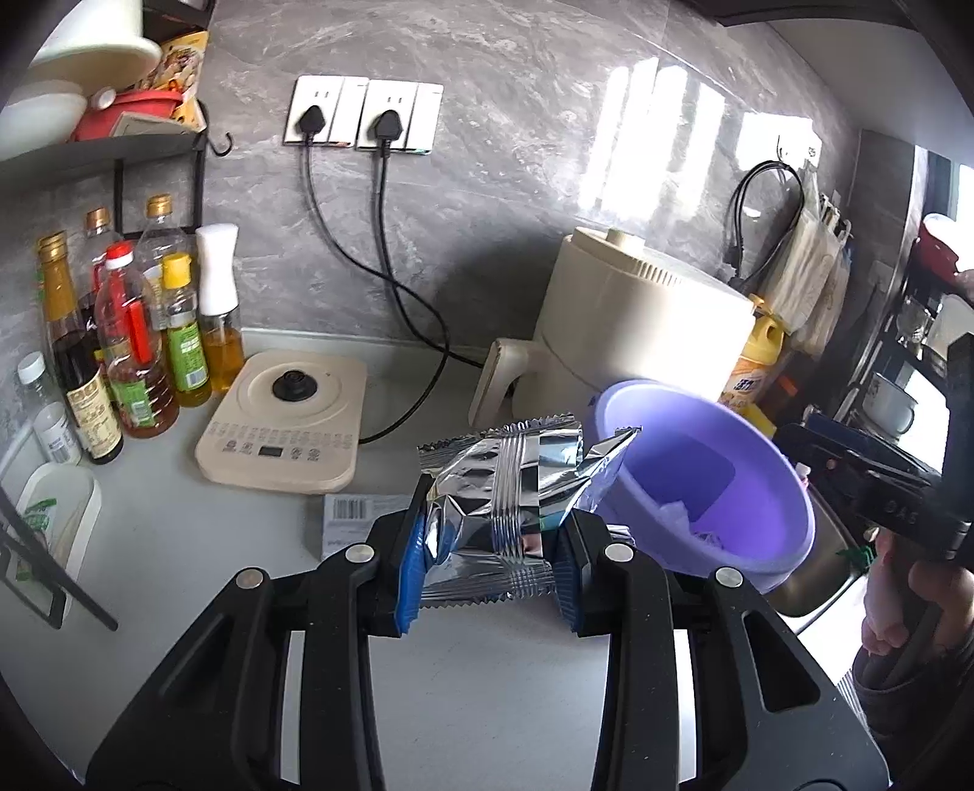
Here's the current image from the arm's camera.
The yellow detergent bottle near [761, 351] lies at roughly 53 cm from the camera.
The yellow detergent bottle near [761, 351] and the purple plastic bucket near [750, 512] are 42 cm apart.
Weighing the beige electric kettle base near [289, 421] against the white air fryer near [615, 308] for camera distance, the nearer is the white air fryer.
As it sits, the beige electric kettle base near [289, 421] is 4 cm tall.
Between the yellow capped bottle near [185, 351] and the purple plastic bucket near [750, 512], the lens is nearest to the purple plastic bucket.
